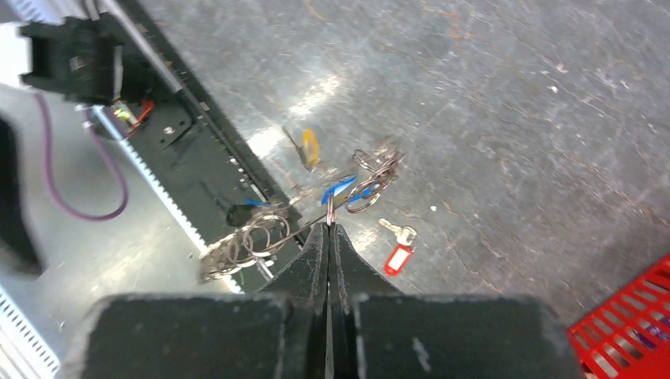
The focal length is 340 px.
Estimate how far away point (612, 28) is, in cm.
39.3
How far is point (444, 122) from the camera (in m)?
0.433
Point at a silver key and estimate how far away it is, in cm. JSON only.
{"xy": [405, 233], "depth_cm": 45.9}
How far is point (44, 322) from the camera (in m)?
0.564
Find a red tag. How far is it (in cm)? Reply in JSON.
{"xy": [400, 254], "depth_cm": 46.1}
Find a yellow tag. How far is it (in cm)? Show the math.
Location: (310, 144)
Edges: (311, 131), (311, 168)
Size in the image = 168 - 131 = 37 px
Real size ≈ 5.0 cm
Distance = focal length * real size / size in the image = 340 * 5.0 / 37 = 45.9 cm
